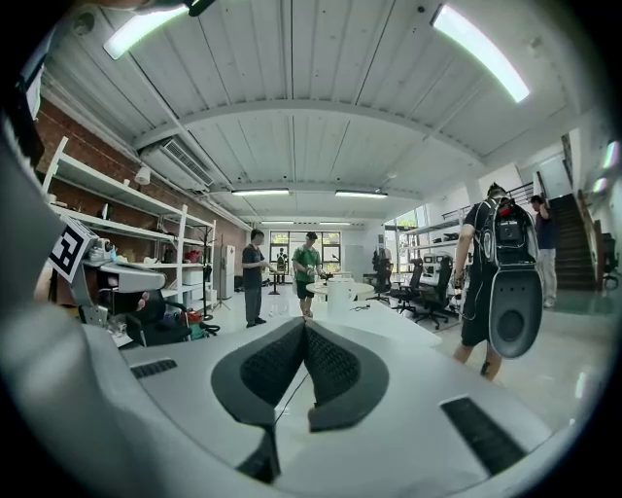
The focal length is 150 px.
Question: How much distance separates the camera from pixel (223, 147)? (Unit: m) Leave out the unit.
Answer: 1.773

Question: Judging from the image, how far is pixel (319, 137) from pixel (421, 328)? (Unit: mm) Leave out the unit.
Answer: 2310

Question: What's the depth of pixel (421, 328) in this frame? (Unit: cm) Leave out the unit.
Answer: 64.2

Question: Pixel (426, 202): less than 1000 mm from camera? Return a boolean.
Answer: False

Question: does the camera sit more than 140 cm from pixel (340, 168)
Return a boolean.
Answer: True

